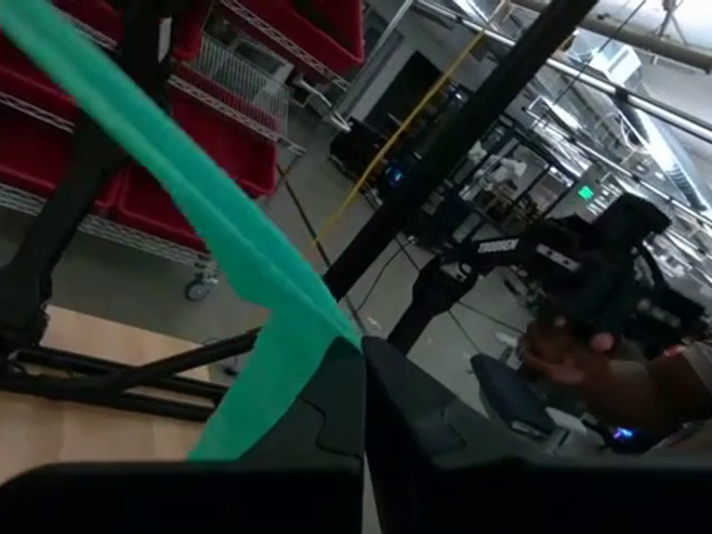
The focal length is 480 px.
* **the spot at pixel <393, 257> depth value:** 4969mm
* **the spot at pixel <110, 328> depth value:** 792mm
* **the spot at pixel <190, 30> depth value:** 1772mm
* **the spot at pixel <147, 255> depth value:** 2390mm
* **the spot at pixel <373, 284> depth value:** 4101mm
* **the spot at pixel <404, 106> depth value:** 5362mm
